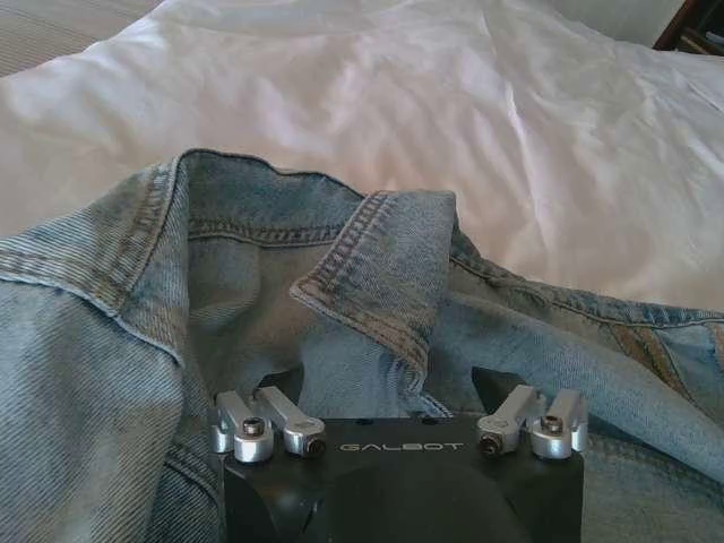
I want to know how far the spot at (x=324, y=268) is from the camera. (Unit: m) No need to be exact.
0.21

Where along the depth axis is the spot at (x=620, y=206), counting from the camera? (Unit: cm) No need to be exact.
47

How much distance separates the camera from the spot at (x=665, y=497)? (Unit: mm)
232

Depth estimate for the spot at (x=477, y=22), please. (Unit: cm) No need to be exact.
81

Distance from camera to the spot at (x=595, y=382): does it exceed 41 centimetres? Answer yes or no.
no

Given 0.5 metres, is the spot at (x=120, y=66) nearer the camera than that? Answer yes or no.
yes

